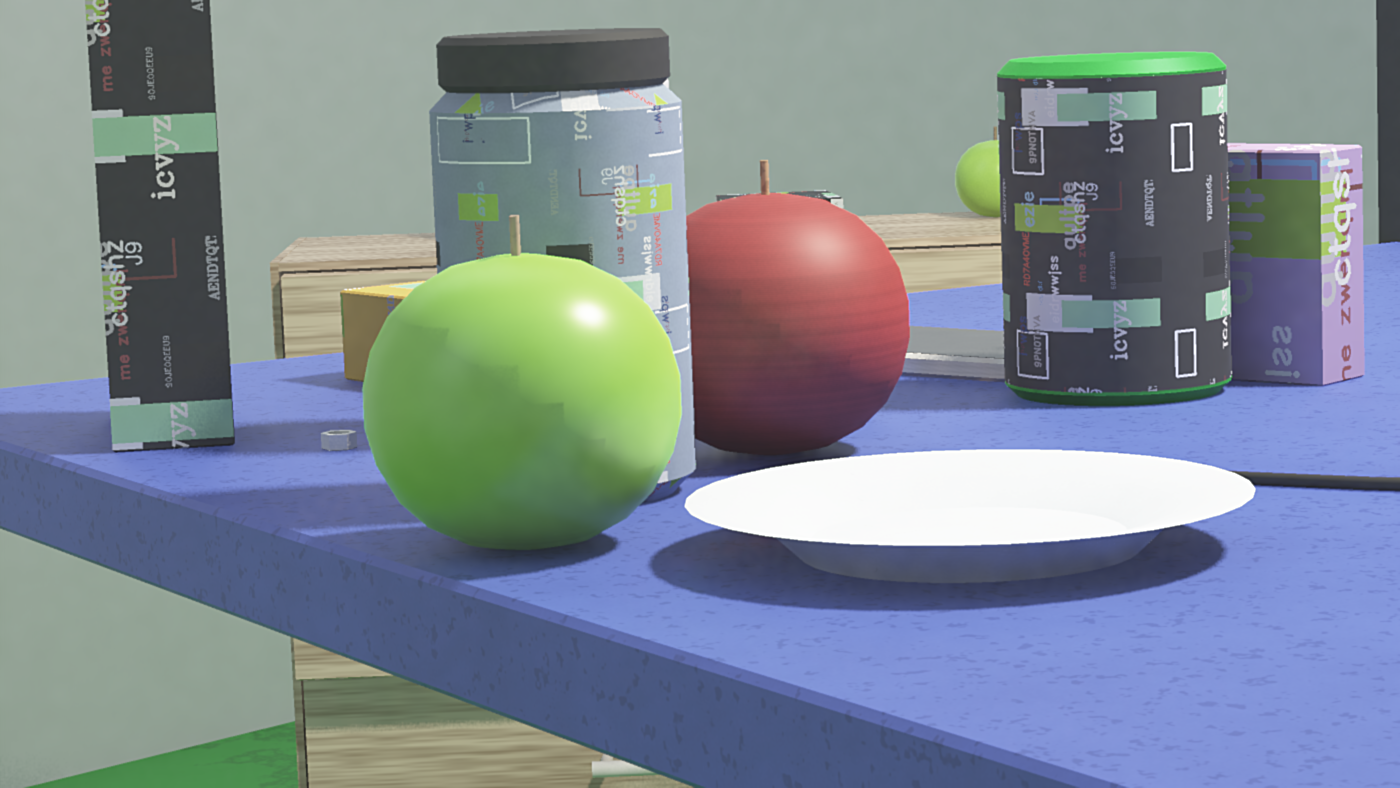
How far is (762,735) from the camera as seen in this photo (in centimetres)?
69.3

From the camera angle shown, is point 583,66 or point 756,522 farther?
point 583,66

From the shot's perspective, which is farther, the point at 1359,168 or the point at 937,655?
the point at 1359,168

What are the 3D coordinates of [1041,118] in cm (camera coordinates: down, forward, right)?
(-8.8, 106.0, 10.9)

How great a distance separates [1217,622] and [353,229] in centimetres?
333.7

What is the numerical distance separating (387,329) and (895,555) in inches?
5.78

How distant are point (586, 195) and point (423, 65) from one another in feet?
10.566

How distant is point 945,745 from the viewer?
0.636 metres

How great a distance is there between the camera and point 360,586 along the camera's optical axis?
0.855m

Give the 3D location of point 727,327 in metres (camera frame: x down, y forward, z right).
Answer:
(-0.019, 0.952, 0.008)

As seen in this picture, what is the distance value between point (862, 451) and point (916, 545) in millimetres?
234

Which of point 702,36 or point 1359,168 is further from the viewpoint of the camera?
point 702,36

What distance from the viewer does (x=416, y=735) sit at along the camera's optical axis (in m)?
2.293

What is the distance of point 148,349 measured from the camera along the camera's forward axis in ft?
3.427

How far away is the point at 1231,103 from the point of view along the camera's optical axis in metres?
5.308

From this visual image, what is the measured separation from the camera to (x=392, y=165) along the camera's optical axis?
4.052m

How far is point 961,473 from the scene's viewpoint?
0.877m
